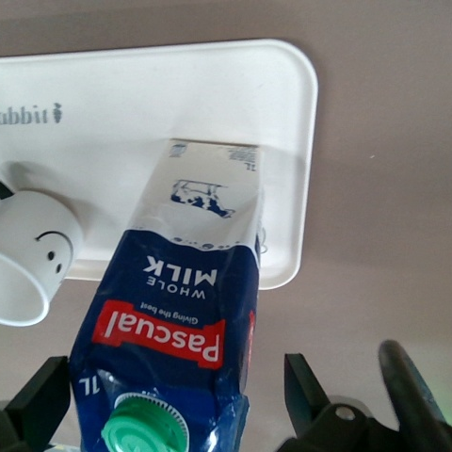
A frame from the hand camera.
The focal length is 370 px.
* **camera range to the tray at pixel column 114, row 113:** 276 mm
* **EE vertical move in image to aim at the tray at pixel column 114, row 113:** up
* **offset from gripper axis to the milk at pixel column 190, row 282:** right: 6 mm / up: 33 mm
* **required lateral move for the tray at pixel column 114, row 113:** left
